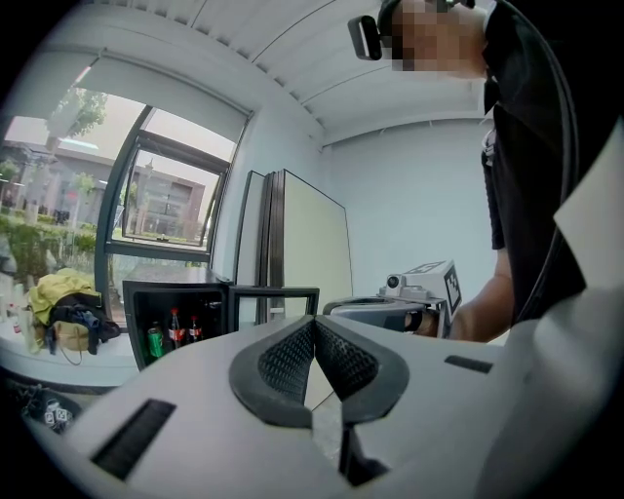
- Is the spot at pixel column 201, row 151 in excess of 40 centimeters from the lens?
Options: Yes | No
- Yes
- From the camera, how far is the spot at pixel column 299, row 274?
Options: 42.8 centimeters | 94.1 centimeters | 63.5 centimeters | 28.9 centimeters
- 94.1 centimeters
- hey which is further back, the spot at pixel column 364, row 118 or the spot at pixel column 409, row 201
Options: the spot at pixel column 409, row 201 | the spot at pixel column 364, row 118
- the spot at pixel column 364, row 118
